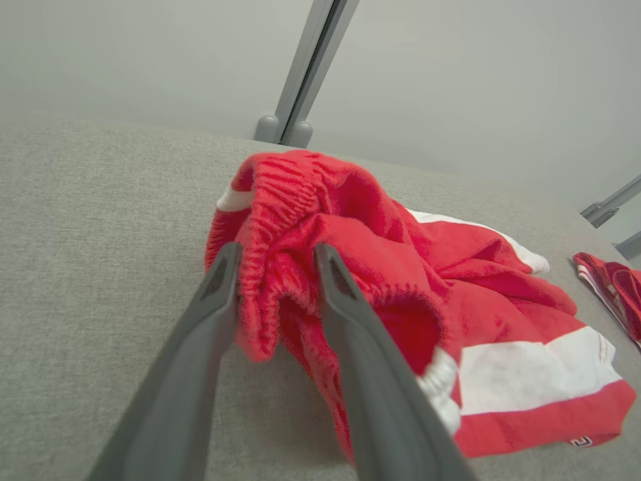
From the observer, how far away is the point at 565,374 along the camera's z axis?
20.6cm

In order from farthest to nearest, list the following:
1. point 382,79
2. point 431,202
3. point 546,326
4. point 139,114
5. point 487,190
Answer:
1. point 382,79
2. point 139,114
3. point 487,190
4. point 431,202
5. point 546,326

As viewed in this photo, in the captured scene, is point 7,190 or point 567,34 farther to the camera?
point 567,34

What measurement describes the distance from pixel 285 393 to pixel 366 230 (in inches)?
3.99

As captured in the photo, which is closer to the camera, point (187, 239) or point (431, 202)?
point (187, 239)

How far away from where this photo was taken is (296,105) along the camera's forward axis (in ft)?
2.00

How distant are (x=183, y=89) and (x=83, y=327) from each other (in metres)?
0.48

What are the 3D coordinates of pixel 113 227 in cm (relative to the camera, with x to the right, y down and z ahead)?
(-13.0, -0.8, 19.3)

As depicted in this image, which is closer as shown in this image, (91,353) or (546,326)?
(91,353)

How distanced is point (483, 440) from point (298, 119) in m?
0.57

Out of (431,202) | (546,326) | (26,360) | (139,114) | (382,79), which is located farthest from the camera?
(382,79)

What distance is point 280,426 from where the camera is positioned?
0.16 m

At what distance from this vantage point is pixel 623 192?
1028 mm

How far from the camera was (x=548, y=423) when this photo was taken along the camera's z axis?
0.621 feet

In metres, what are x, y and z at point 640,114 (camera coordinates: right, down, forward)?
(0.758, -0.298, 0.793)

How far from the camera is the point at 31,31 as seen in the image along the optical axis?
392mm

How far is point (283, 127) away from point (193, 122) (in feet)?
0.55

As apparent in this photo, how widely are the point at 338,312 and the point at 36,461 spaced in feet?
0.46

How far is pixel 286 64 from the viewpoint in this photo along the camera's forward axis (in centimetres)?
52.5

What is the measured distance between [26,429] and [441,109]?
74.6 centimetres

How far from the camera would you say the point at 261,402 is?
165 millimetres

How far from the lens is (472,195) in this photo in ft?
1.39

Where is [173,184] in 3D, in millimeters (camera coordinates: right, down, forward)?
(-112, -43, 239)
